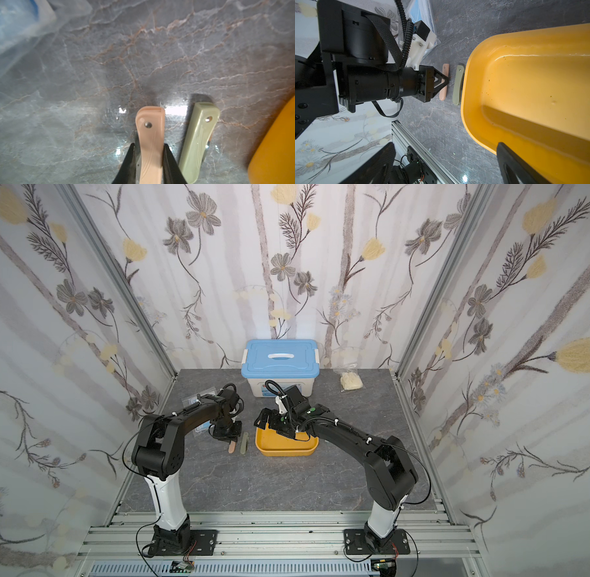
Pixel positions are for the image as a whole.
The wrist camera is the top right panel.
Operator: Ignoring left-right and up-down, how far ahead of the fingers along the tool axis is the storage box at (465, 101)?
Robot: approx. 100 millimetres
Operator: Looking at the image, is the storage box at (465, 101) situated on the gripper's left or right?
Robot: right
